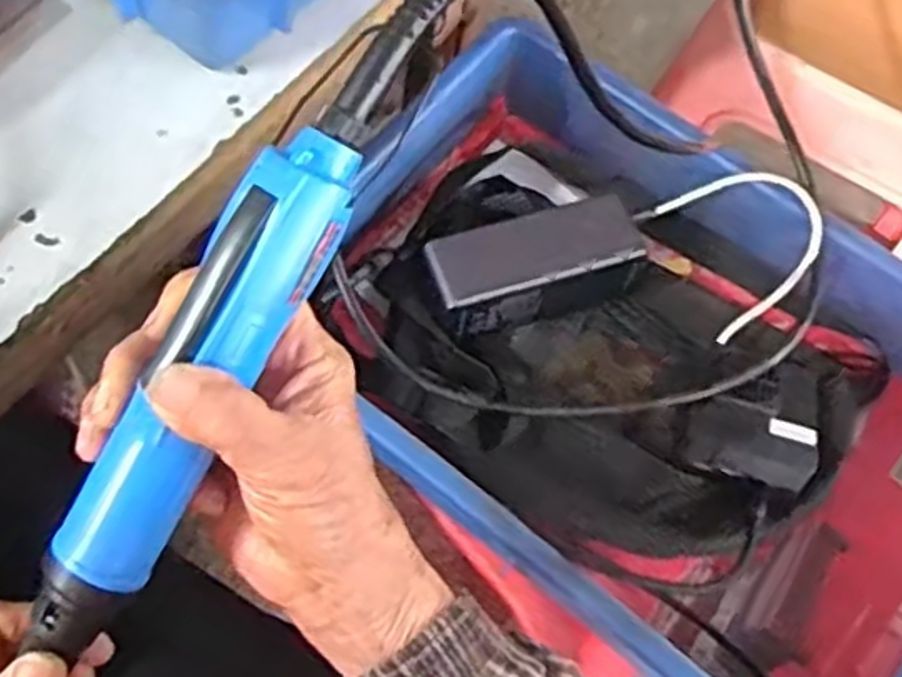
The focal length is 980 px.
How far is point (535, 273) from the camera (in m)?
0.58
